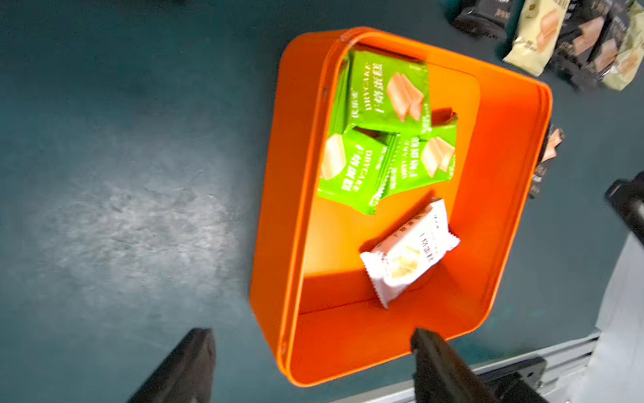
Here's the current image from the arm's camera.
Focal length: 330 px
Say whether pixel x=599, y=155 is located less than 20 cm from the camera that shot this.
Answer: No.
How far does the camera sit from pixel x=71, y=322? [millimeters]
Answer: 175 mm.
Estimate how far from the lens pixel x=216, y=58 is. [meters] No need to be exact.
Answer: 0.16 m.
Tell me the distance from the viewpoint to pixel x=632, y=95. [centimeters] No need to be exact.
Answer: 40 cm.
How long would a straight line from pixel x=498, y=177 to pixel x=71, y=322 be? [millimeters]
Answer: 293 mm.
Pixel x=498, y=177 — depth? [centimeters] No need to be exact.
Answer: 26 cm.
